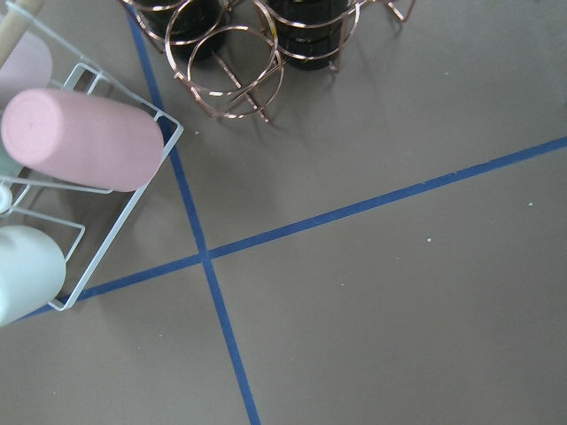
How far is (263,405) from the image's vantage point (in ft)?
1.289

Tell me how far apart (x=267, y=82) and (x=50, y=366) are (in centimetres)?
34.3

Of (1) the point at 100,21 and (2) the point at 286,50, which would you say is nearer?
(2) the point at 286,50

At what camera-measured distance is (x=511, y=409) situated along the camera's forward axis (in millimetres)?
395

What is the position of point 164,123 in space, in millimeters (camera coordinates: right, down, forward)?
(-116, -89, 399)

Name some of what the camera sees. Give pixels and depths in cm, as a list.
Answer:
- cup rack (118, 232): 39.6 cm

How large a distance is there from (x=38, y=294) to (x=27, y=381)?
0.114m

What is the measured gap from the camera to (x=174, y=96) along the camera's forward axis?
1.312ft

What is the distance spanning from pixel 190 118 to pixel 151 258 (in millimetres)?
141

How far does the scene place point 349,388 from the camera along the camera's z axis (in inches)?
15.51

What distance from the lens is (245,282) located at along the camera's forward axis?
1.299 feet

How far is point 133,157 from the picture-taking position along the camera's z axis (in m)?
0.309

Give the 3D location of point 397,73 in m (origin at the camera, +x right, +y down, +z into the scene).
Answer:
(0.111, -0.138, 0.402)

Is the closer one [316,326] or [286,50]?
[286,50]

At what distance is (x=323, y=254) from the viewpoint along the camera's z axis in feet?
1.303

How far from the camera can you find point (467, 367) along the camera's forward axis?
395mm
